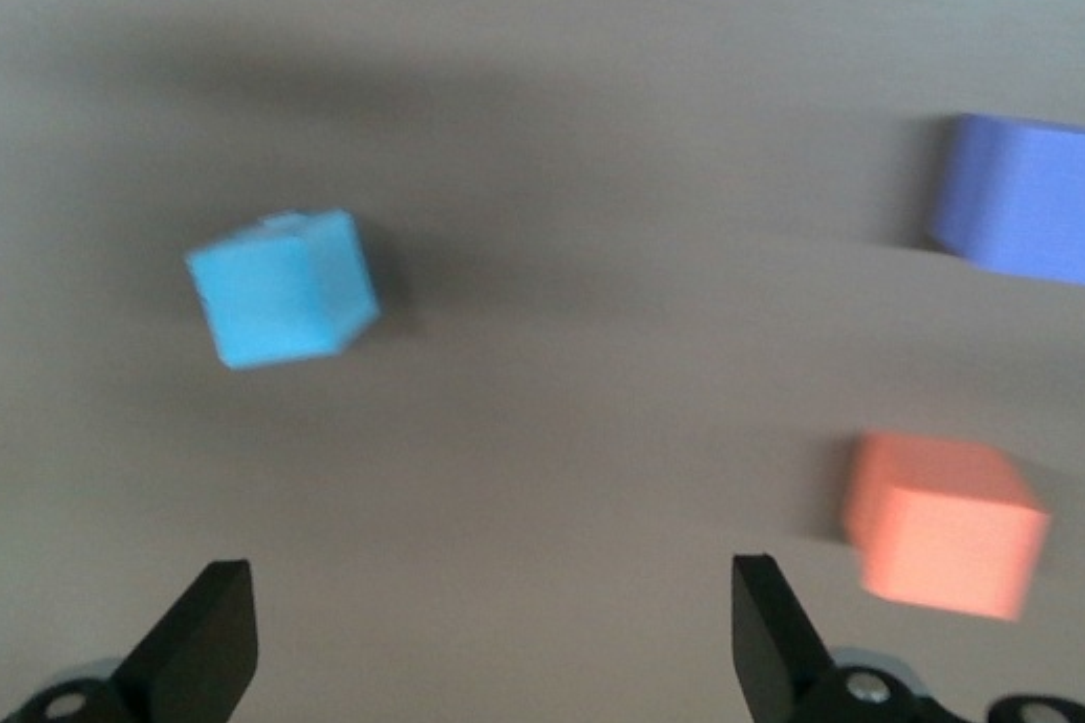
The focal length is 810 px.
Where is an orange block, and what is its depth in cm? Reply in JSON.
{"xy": [941, 522], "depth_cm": 37.4}
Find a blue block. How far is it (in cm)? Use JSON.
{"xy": [285, 290], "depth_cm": 37.8}
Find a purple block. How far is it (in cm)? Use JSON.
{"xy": [1056, 202], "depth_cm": 32.1}
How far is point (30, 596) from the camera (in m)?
0.558
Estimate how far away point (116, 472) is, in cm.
51.3
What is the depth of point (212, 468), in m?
0.503
